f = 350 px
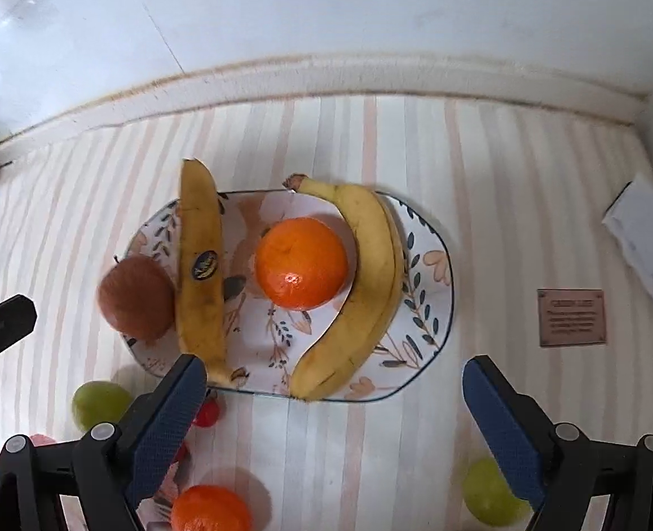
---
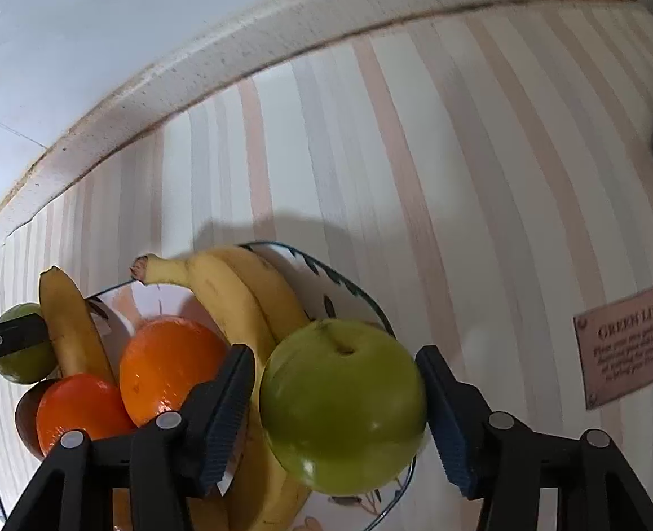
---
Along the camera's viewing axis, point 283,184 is 8 in out.
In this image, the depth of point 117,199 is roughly 10 in.
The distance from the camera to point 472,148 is 6 in.
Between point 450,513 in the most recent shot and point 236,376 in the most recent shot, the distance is 5 in.
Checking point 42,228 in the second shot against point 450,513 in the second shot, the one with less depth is point 450,513 in the second shot.
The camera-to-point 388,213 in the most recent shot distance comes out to 7 in.
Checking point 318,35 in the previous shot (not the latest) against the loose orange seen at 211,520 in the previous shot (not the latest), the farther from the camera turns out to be point 318,35 in the previous shot (not the latest).
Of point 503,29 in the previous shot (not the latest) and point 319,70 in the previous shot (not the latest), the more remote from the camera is point 319,70 in the previous shot (not the latest).
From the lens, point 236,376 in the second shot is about 4 in away.
